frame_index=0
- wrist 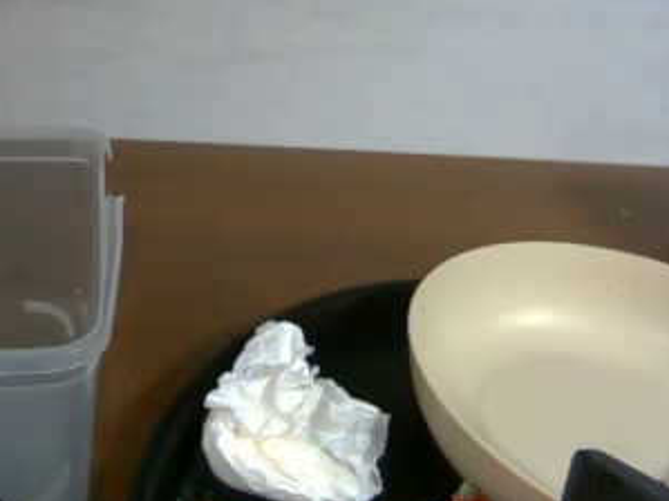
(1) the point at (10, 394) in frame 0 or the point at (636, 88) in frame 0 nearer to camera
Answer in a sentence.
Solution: The point at (10, 394) in frame 0 is closest.
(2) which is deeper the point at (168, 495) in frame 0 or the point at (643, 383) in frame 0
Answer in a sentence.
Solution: The point at (643, 383) in frame 0 is further.
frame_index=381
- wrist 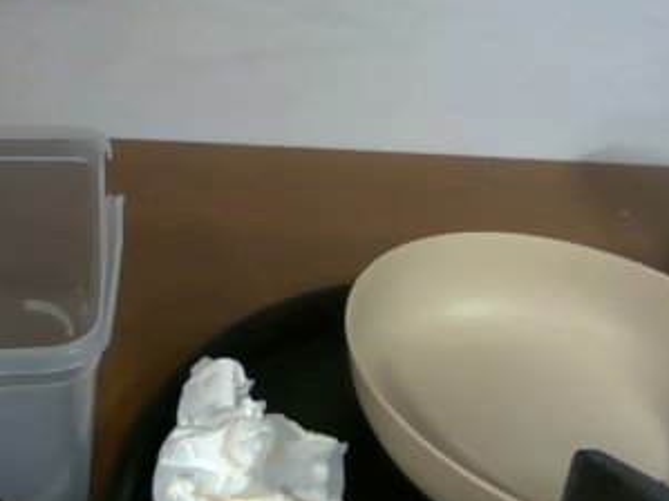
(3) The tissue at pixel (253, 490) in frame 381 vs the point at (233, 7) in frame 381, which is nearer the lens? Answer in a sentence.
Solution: Pretty sure it's the tissue at pixel (253, 490) in frame 381.
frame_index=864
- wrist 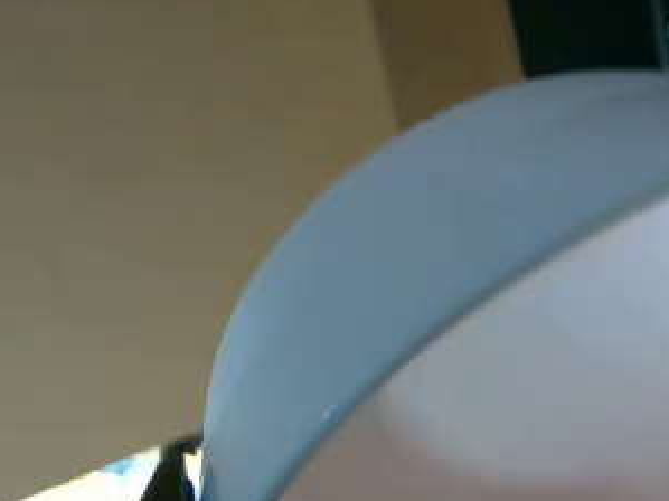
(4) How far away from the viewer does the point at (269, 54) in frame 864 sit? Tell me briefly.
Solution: Depth: 465 millimeters.
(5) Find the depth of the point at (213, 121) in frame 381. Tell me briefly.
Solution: Depth: 615 millimeters.
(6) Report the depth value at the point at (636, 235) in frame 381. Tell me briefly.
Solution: Estimated at 580 millimeters.
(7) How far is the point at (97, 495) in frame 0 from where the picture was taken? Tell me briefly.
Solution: About 296 millimeters.
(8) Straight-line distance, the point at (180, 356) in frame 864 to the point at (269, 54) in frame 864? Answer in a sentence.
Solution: It comes to 222 millimeters.
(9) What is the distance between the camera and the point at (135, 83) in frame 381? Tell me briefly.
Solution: 586 millimeters.
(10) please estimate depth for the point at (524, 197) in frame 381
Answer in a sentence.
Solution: The depth is 608 millimeters.
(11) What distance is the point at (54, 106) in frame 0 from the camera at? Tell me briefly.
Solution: Somewhere near 583 millimeters.
